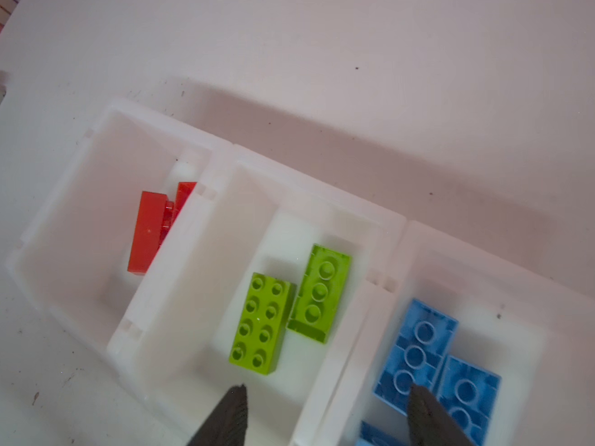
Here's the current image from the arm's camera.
Input: Which way is the blue lego at (426,334) from the fingertips, left or right, and how far, in inches? Answer in a sentence.
Output: In the left-right direction, the blue lego at (426,334) is displaced from the claw by 2.7 in to the right.
Input: How far should the end effector advance along its axis to be level with the green brick at (259,334), in inches? Answer in a sentence.
Output: The gripper's remaining advance to be level with the green brick at (259,334) is 4.0 in.
Input: How much reach is still needed along the approach axis to get level with the blue lego at (426,334), in inches? Answer in a sentence.
Output: For the fingertips to be even with the blue lego at (426,334), the arm must advance 3.4 in.
Input: Would lining up on the green brick at (259,334) mean heading right? Yes or no?
Output: no
